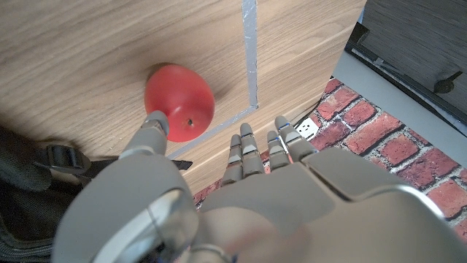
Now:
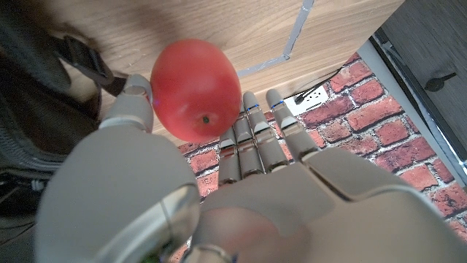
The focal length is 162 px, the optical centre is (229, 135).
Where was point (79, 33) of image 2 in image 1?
[62, 139]
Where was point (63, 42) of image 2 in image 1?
[45, 150]
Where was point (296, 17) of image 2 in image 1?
[247, 79]
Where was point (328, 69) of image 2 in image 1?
[307, 104]
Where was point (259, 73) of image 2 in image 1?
[235, 124]
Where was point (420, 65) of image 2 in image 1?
[420, 71]
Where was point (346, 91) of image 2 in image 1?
[338, 117]
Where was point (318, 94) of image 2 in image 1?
[307, 126]
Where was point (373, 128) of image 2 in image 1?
[376, 149]
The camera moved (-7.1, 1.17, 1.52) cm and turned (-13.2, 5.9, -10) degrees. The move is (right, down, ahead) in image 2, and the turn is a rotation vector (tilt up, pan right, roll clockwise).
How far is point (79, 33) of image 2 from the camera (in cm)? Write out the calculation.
In image 1: (62, 139)
Lens distortion: small, but non-square pixels can throw off triangulation
Estimated depth ≈ 14.7 cm
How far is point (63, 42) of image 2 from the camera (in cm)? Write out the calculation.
In image 1: (45, 150)
Lens distortion: small, but non-square pixels can throw off triangulation
Estimated depth ≈ 12.6 cm
